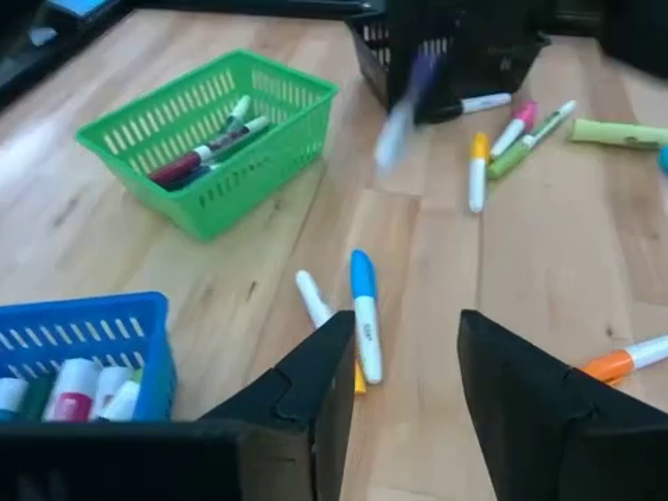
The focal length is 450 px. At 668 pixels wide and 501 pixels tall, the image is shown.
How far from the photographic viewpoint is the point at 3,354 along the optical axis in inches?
9.19

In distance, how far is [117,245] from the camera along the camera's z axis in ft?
1.057

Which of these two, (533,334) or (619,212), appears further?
(619,212)

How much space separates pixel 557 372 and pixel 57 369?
0.823 ft

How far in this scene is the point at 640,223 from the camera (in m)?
0.299

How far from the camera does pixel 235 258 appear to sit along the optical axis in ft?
1.007

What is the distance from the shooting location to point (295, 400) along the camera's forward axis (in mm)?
64

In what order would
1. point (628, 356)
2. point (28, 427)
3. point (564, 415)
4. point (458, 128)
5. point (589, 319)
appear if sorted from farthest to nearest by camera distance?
point (458, 128)
point (589, 319)
point (628, 356)
point (564, 415)
point (28, 427)

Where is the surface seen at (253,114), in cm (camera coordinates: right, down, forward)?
(-6.9, -11.8, 40.0)

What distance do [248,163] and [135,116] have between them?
0.105m

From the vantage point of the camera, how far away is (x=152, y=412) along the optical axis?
0.652ft

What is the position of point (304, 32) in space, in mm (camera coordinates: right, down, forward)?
(-34, -255, 534)

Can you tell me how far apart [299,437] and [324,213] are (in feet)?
0.917

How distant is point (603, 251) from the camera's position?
0.937 feet

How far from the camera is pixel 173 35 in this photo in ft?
1.788

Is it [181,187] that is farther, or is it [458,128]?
[458,128]

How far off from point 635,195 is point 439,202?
0.483 feet
